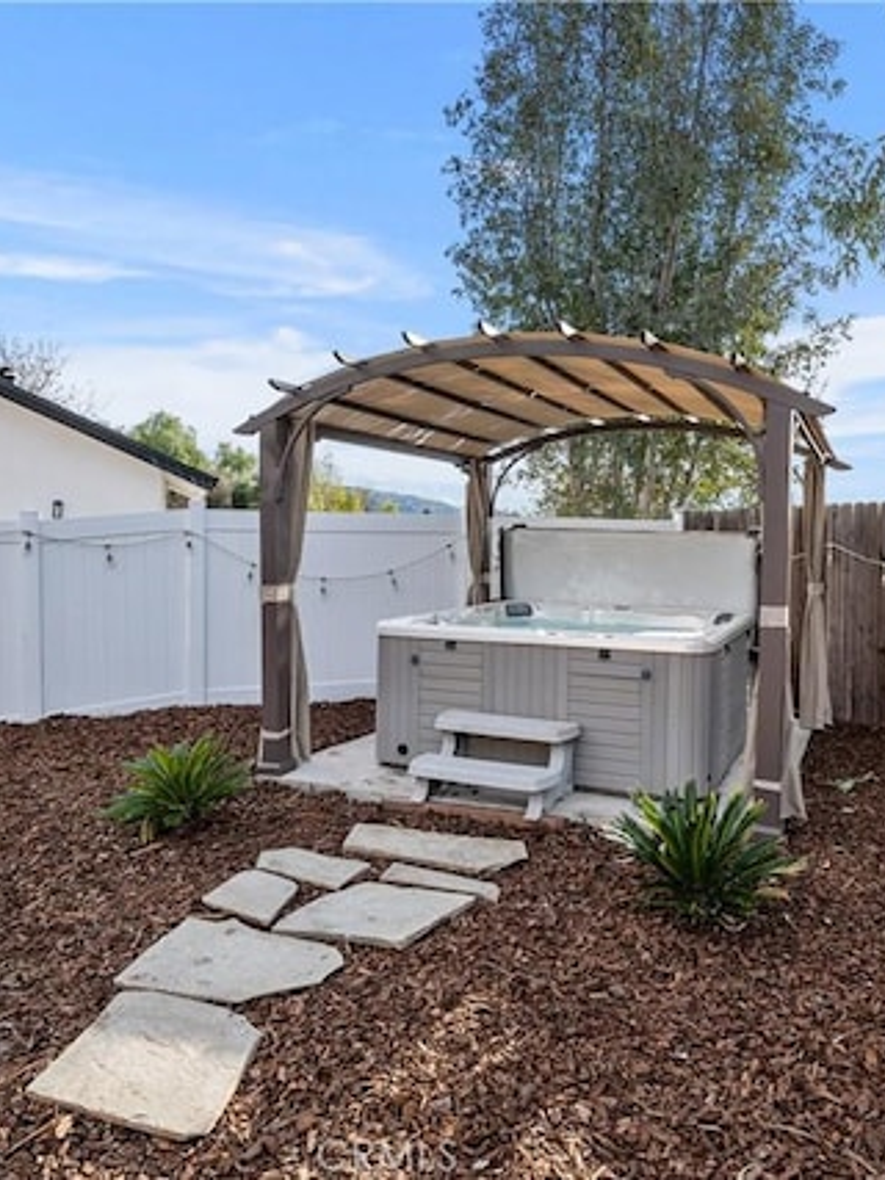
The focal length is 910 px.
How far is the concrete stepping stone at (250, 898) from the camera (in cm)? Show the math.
Edge pixels: (201, 901), (298, 887)
Real size ≈ 36.1 cm
Apparent size = √((298 − 201)² + (901 − 887)²) = 98 px
Depth = focal length × real size ÷ apparent size = 910 × 36.1 ÷ 98 = 335.2 cm
